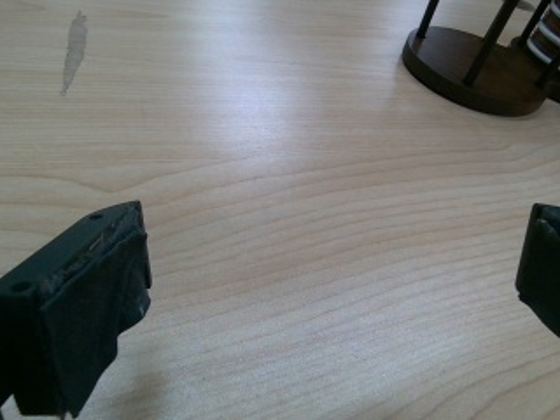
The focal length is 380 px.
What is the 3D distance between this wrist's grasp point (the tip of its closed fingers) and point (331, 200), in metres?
0.06

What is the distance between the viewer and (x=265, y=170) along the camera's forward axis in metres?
0.17

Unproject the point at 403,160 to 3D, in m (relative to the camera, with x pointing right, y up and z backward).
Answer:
(0.064, 0.026, -0.196)

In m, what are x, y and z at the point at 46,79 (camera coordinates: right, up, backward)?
(-0.116, 0.065, -0.191)

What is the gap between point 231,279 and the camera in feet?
0.44

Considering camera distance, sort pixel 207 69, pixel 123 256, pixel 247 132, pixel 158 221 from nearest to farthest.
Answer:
pixel 123 256 < pixel 158 221 < pixel 247 132 < pixel 207 69

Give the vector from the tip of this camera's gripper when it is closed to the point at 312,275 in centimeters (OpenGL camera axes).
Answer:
(-0.2, -2.2, -2.8)

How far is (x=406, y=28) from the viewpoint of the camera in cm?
32.7

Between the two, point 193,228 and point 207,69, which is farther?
point 207,69

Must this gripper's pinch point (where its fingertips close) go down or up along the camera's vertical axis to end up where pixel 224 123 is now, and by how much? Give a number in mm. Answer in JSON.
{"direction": "up", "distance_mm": 45}

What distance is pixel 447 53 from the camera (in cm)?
27.2

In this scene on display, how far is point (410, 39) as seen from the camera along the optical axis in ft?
0.91

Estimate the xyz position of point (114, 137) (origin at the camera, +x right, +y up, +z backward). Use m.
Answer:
(-0.074, 0.032, -0.171)

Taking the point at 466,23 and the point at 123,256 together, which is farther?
the point at 466,23

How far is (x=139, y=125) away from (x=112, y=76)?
4.4 cm

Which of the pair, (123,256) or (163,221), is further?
(163,221)

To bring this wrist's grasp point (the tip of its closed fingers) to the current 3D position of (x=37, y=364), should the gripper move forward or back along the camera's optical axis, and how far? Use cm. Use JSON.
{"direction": "back", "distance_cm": 5.3}

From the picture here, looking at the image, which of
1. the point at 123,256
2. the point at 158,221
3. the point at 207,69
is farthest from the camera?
the point at 207,69

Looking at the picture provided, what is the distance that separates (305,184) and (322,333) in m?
0.07

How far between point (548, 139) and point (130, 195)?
25.1 centimetres

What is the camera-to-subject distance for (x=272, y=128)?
0.640 feet

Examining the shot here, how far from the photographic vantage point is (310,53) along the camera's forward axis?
26.1 cm

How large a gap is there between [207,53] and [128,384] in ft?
0.64

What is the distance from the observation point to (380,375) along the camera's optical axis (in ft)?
0.39

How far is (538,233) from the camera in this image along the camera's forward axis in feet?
0.26

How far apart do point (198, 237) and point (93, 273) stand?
0.07m

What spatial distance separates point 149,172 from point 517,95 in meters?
0.24
